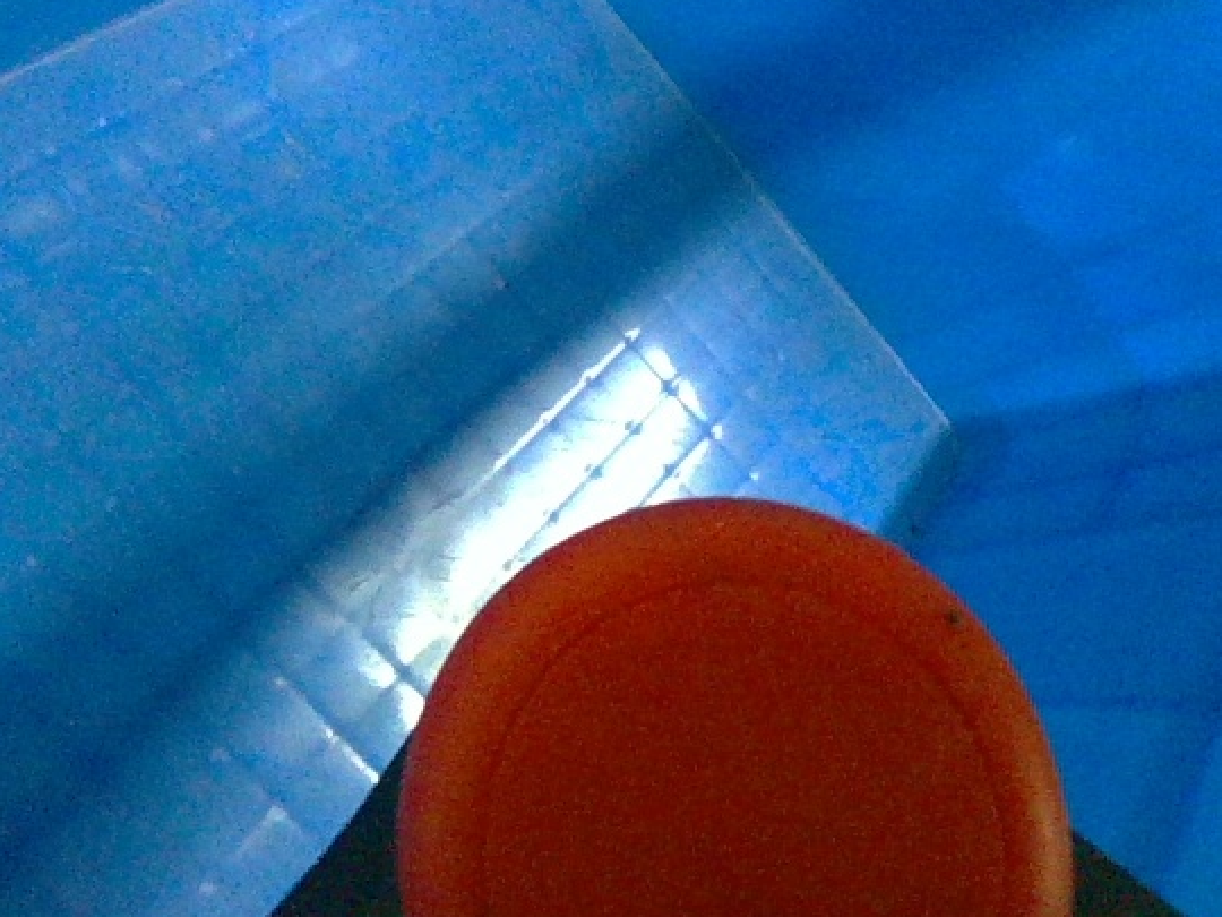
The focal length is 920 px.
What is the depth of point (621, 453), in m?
0.297
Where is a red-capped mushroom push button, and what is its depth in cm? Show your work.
Position in the image: (734, 730)
Opposite edges: (419, 721), (1039, 721)
Size in pixels = 1039 - 419 = 620 px
True size ~ 4.5 cm
Distance from the camera = focal length * true size / size in pixels = 920 * 4.5 / 620 = 6.7 cm
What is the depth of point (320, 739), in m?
0.235
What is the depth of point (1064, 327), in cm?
30.5
